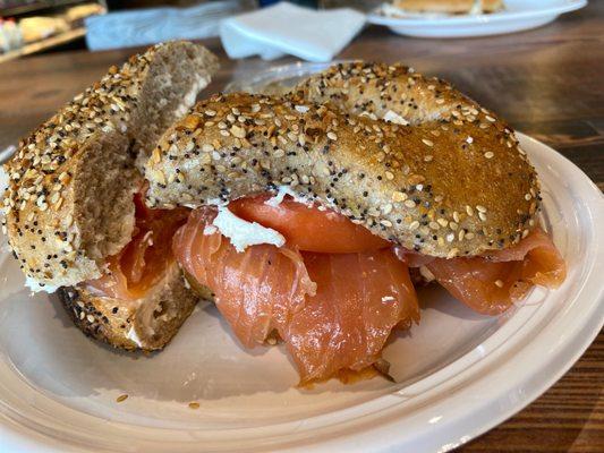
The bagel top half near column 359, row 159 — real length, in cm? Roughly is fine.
10 cm.

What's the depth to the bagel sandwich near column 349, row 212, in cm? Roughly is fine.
24 cm.

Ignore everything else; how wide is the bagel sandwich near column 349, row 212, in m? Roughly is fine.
0.11 m.

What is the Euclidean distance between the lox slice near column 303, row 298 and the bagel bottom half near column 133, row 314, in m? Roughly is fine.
0.05 m.

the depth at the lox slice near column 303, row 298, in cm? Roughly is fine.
26 cm.

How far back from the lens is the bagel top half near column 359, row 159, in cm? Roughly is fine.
24 cm.

